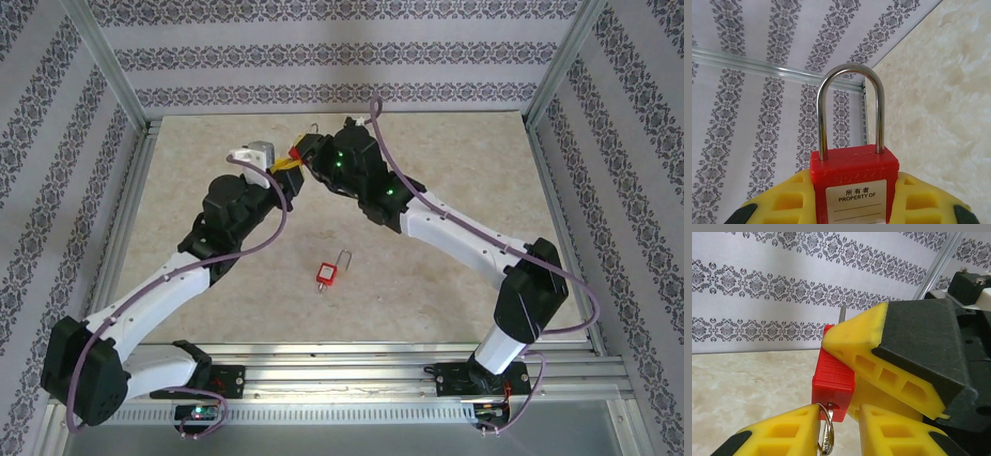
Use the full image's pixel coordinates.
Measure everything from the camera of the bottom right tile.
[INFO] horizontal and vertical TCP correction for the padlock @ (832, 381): Left: 0.1 in / up: 0.7 in.
